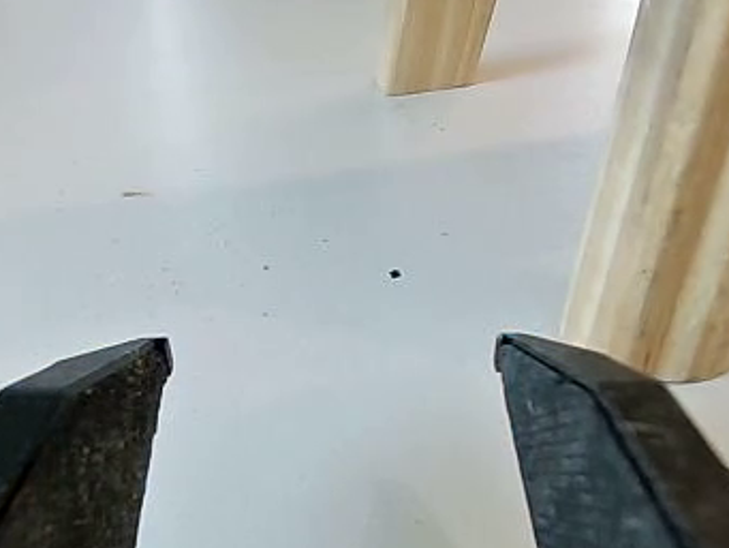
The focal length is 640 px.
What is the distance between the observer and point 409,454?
4.88 inches

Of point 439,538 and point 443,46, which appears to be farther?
point 443,46

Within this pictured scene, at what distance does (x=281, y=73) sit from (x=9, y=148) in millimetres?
124

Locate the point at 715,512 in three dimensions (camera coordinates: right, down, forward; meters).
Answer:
(0.031, 0.021, 0.059)

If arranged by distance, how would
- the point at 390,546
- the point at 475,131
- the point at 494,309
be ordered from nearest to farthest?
the point at 390,546, the point at 494,309, the point at 475,131

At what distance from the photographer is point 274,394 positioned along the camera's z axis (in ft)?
0.454

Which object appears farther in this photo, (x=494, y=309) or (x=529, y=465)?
(x=494, y=309)

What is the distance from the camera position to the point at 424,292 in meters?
0.168

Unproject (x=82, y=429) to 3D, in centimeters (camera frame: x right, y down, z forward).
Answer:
(-3.1, 1.7, 6.9)

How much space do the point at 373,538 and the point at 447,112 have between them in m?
0.189

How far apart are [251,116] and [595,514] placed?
22.7 centimetres

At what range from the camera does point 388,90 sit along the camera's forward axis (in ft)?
0.928

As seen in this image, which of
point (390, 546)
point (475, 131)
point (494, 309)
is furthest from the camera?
point (475, 131)

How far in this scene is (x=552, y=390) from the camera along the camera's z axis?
0.269 ft

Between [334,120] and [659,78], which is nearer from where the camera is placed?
[659,78]

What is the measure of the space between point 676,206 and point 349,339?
0.238 ft

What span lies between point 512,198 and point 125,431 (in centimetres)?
15.2

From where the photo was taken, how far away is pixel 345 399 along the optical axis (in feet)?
0.448

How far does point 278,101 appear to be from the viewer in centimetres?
27.8

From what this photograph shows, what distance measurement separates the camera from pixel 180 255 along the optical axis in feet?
0.604

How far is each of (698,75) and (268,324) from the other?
101 millimetres

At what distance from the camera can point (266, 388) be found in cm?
14.0

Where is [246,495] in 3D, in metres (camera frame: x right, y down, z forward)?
(-0.022, 0.042, 0.118)
